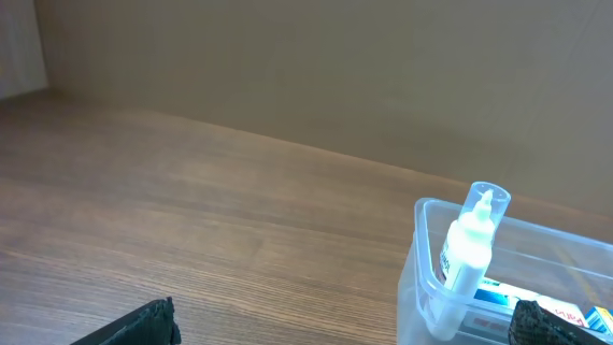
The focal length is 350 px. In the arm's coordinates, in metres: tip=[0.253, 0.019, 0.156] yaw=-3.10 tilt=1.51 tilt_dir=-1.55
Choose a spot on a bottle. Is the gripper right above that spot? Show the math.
Bottle: pixel (465, 253)
Where the gripper would land: below the image
Error right in the image: about 0.108 m
Error up in the image: about 0.137 m
Image right, in the arm's axes = (cos(yaw), sin(yaw)) = (cos(-3.10), sin(-3.10)) = (-0.999, -0.042)
Image up, in the arm's axes = (-sin(yaw), cos(yaw)) = (0.042, -0.999)
Move = error right * image right + error up * image up = 0.108 * (-0.999, -0.042) + 0.137 * (0.042, -0.999) = (-0.102, -0.141) m
New position = tip + move = (0.253, 0.019) + (-0.102, -0.141) = (0.151, -0.122) m
Distance to move = sqrt((-0.102)^2 + (-0.141)^2) = 0.174 m
Lined up (within 0.02 m)? 0.174 >= 0.02, so no
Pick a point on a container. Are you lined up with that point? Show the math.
Container: pixel (430, 333)
Where the gripper would land: below the image
Error right in the image: about 0.088 m
Error up in the image: about 0.096 m
Image right, in the arm's axes = (cos(yaw), sin(yaw)) = (cos(-3.10), sin(-3.10)) = (-0.999, -0.042)
Image up, in the arm's axes = (-sin(yaw), cos(yaw)) = (0.042, -0.999)
Move = error right * image right + error up * image up = 0.088 * (-0.999, -0.042) + 0.096 * (0.042, -0.999) = (-0.084, -0.100) m
New position = tip + move = (0.253, 0.019) + (-0.084, -0.100) = (0.169, -0.081) m
Distance to move = sqrt((-0.084)^2 + (-0.100)^2) = 0.131 m
Lined up (within 0.02 m)? 0.131 >= 0.02, so no
